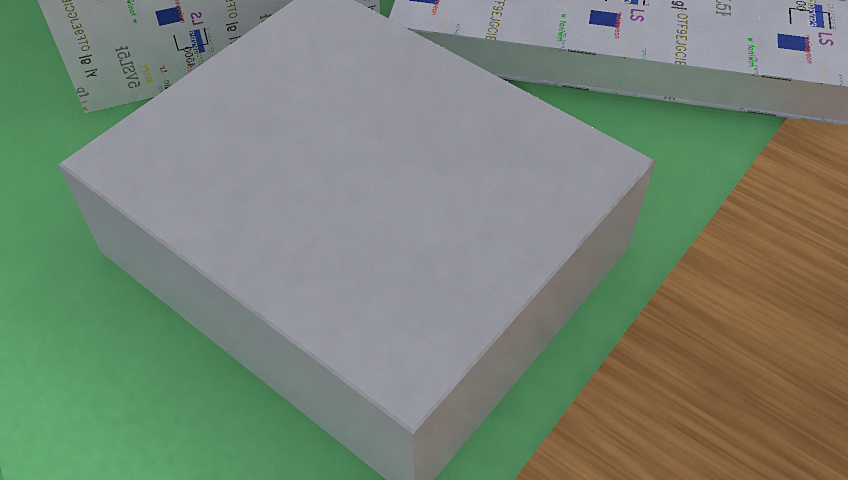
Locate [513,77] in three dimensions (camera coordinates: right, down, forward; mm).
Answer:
(38, -69, 377)

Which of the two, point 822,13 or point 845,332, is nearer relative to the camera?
point 845,332

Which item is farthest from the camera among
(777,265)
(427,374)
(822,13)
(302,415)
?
(822,13)

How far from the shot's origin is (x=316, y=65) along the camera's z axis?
31.4 cm

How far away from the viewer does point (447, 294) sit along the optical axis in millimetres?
254

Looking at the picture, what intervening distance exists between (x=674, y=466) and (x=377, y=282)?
108 millimetres

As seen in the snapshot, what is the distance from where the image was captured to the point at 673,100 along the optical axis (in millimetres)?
369

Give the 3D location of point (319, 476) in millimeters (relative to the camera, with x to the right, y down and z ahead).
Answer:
(-32, 73, 272)

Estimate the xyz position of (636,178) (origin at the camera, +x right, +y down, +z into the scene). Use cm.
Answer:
(6.7, -2.0, 28.1)

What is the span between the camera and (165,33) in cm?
35.2

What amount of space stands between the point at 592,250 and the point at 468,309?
53 millimetres

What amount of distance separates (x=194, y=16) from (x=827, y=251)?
25.6 cm

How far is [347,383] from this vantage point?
9.36 inches

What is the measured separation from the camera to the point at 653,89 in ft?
1.208

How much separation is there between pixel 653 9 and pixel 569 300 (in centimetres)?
15.1

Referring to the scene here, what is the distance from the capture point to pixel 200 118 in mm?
298

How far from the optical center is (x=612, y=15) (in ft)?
1.220

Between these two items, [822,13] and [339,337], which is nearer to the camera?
[339,337]

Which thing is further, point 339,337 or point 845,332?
point 845,332

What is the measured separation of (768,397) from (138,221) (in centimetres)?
20.7

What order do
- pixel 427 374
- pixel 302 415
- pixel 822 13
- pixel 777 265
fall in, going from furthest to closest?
pixel 822 13 → pixel 777 265 → pixel 302 415 → pixel 427 374

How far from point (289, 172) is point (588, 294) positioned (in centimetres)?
11.2

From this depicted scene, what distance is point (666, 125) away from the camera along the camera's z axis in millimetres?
364
